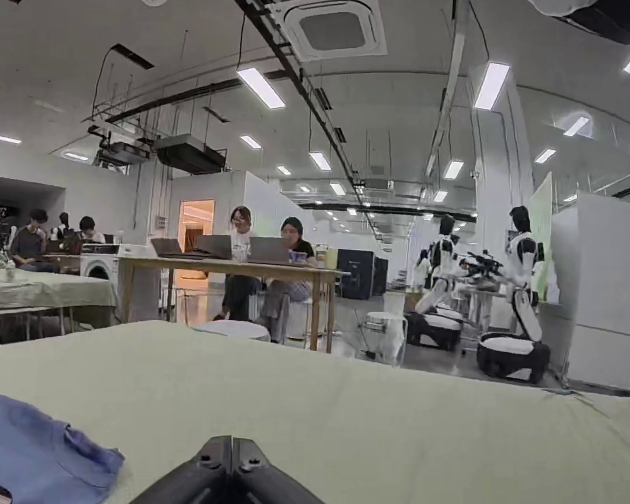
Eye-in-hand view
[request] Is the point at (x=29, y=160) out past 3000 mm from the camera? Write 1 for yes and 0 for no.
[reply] 1
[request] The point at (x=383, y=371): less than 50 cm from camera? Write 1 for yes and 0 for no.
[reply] 0
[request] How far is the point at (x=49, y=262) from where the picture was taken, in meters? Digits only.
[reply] 2.569
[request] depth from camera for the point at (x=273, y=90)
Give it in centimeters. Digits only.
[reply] 426.2
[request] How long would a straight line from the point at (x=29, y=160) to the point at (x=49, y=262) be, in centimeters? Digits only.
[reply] 408.5
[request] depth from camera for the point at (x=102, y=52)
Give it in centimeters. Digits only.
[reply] 456.2
